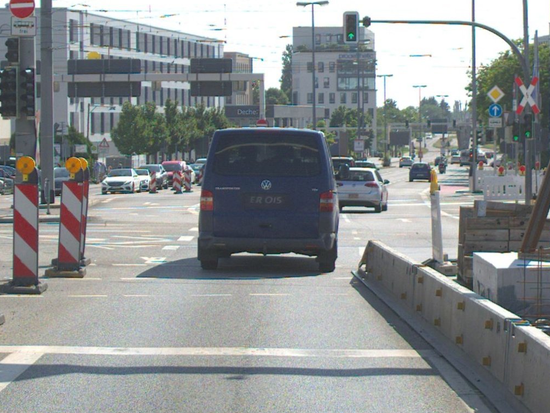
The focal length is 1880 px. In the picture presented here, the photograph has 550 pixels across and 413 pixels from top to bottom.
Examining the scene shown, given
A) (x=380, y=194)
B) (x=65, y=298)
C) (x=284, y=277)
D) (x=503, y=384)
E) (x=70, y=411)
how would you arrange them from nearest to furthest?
(x=70, y=411) < (x=503, y=384) < (x=65, y=298) < (x=284, y=277) < (x=380, y=194)

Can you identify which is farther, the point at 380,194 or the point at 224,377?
the point at 380,194

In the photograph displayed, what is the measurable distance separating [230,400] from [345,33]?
51.2 m

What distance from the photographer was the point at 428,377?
13095 millimetres

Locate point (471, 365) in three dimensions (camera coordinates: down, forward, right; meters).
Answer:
(1.15, 13.74, 1.44)

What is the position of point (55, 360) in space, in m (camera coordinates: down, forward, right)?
(1.13, 13.94, -1.64)

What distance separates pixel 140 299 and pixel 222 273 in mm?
4584

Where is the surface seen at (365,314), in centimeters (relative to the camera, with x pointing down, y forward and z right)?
(105, 1829, 88)

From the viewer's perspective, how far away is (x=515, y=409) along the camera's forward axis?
36.8 feet

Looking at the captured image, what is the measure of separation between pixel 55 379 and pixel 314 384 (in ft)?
5.78

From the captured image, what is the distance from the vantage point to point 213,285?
2226cm

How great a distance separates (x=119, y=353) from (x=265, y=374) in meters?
1.69

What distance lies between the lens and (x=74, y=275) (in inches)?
919

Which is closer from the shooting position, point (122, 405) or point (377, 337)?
point (122, 405)

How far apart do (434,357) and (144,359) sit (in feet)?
7.33

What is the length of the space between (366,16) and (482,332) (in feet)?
161

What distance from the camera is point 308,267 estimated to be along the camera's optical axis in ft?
85.4

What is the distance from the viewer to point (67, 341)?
15333mm

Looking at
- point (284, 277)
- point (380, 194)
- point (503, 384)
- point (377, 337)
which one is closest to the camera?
point (503, 384)

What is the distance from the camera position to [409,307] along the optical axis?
62.4ft

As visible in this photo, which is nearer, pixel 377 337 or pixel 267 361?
pixel 267 361

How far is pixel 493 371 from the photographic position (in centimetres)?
1256

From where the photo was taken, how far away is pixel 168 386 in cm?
1251
